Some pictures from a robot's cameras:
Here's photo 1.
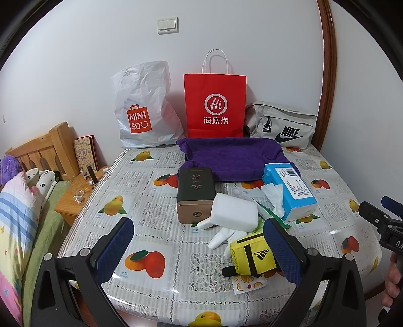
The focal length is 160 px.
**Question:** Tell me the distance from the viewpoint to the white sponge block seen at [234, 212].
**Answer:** 25.1 centimeters.

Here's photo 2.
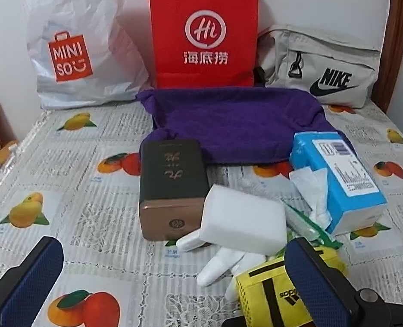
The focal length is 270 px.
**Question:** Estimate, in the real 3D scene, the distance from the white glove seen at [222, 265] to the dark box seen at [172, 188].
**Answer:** 10.0 centimeters.

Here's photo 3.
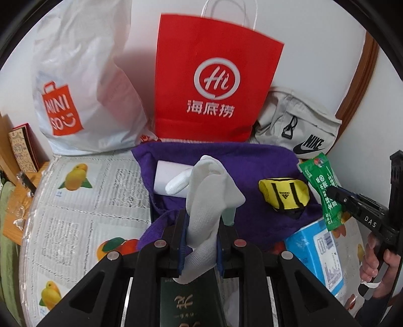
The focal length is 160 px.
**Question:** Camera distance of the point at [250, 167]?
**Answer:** 33.0 centimeters.

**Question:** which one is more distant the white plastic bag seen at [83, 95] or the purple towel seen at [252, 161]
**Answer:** The purple towel.

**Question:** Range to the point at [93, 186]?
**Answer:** 23.6 centimeters.

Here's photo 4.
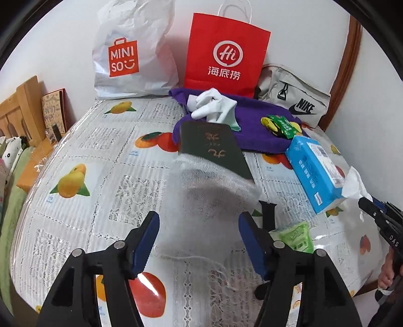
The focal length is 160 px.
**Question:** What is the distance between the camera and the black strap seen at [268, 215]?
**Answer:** 20.7 centimeters.

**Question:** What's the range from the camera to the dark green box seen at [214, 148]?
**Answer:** 18.4 centimeters.

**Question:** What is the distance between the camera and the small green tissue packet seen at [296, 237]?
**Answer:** 15.5 centimeters.

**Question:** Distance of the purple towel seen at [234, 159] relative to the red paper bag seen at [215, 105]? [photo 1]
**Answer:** 21.4 centimeters.

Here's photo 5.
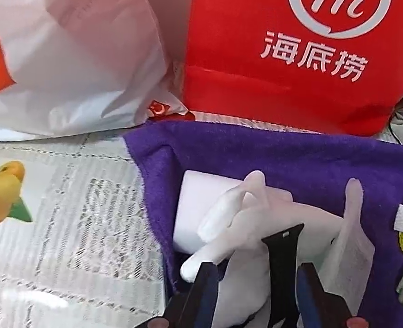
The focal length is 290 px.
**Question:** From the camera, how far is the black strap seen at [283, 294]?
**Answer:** 14.1 centimeters.

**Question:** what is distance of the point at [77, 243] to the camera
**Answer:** 19.4 centimeters.

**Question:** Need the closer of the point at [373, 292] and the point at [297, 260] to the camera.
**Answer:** The point at [297, 260].

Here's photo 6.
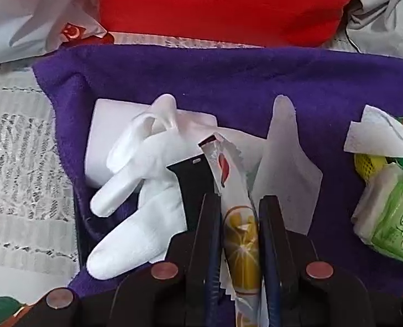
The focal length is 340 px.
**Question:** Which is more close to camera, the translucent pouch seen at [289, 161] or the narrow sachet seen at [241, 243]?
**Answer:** The narrow sachet.

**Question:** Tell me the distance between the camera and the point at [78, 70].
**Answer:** 21.4 centimeters.

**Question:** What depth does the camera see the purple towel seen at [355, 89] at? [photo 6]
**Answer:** 29.5 centimeters.

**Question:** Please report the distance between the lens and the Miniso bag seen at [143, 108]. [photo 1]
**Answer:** 46.2 centimeters.

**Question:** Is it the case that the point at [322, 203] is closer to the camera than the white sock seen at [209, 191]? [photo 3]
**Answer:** No.

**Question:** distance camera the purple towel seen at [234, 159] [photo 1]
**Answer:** 51.3 centimeters.

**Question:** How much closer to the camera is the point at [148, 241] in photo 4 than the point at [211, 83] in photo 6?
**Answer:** 17.5 centimeters.

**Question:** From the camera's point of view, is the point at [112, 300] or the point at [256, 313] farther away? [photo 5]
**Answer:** The point at [112, 300].

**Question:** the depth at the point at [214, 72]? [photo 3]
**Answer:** 23.2 centimeters.

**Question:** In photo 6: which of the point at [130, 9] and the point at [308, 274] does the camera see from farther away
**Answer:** The point at [130, 9].

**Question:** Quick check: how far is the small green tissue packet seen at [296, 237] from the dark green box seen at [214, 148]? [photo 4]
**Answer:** 15.5 centimeters.

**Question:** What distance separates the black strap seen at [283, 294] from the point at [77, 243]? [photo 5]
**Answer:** 15.0 centimeters.

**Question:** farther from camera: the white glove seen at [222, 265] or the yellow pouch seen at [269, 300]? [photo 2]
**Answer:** The white glove.

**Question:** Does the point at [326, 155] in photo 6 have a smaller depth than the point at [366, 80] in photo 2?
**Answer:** Yes.

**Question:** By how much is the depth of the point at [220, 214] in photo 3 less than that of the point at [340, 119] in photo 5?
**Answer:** 17.0 centimeters.

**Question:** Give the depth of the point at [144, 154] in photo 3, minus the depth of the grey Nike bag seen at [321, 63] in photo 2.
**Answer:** -29.0 centimeters.

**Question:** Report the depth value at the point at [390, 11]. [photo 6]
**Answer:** 28.5 centimeters.

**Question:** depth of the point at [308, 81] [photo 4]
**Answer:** 39.6 centimeters.

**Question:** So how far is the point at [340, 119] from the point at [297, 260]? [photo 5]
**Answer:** 18.4 centimeters.

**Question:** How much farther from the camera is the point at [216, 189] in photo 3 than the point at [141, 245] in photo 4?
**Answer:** 3.0 centimeters.

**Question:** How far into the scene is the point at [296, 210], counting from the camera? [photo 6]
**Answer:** 22.1 centimeters.

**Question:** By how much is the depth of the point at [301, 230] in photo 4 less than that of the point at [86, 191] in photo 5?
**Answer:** 5.8 centimeters.

